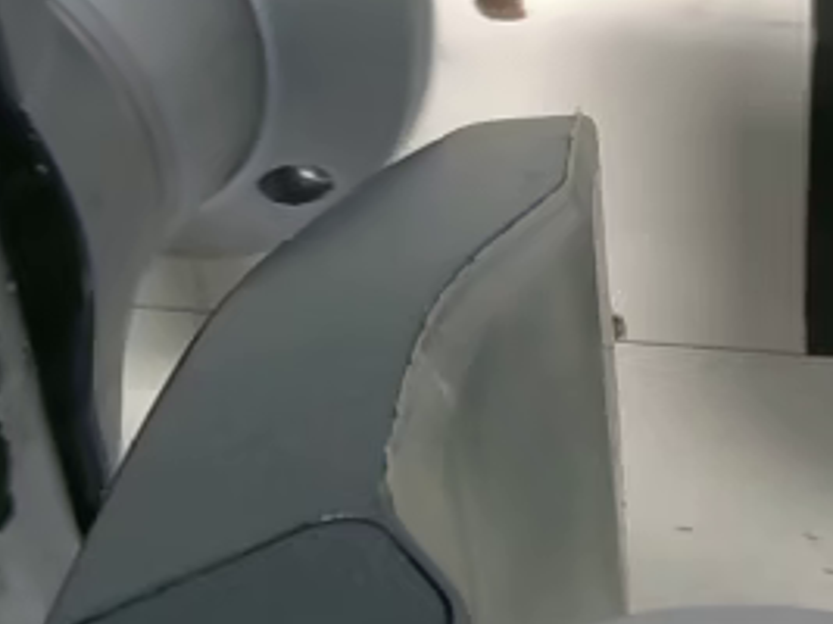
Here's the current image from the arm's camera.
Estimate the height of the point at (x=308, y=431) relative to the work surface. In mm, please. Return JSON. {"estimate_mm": 132}
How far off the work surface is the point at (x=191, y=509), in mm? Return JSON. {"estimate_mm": 139}
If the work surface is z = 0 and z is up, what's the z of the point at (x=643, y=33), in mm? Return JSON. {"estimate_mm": 0}
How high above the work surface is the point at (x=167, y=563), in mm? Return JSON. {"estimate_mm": 144}
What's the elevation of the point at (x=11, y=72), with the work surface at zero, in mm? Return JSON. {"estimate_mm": 82}
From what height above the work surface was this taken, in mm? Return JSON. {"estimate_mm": 189}
